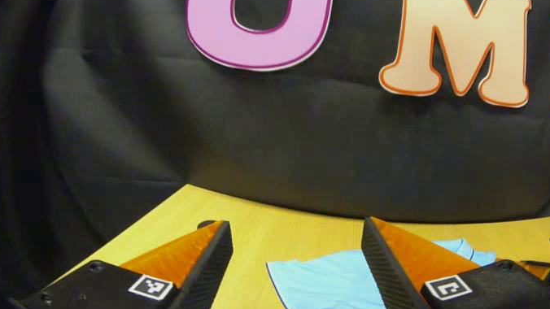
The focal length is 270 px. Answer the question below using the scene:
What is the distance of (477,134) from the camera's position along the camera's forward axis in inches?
15.03

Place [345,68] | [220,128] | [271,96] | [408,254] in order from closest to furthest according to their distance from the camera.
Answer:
[408,254] → [345,68] → [271,96] → [220,128]

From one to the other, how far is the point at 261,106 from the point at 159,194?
370 mm

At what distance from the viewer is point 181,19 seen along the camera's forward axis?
1.332 feet

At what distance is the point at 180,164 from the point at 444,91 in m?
0.561

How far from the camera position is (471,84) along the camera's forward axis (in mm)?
346

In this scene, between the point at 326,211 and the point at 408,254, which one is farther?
the point at 326,211

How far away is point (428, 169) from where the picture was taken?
0.437 meters

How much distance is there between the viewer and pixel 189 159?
0.547 m

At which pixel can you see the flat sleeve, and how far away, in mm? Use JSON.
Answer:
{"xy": [301, 286], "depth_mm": 347}

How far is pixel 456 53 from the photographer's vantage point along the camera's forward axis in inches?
13.01

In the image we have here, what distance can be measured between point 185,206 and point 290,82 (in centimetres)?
35.6

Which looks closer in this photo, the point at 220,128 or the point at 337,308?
the point at 337,308

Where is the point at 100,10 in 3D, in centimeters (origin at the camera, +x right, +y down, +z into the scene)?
(-43.4, -35.6, 42.4)

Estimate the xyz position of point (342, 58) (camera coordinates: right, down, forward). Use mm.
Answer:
(109, -175, 382)

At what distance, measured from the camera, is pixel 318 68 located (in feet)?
1.304

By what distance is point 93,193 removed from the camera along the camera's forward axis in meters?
0.571

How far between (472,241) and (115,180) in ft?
2.733
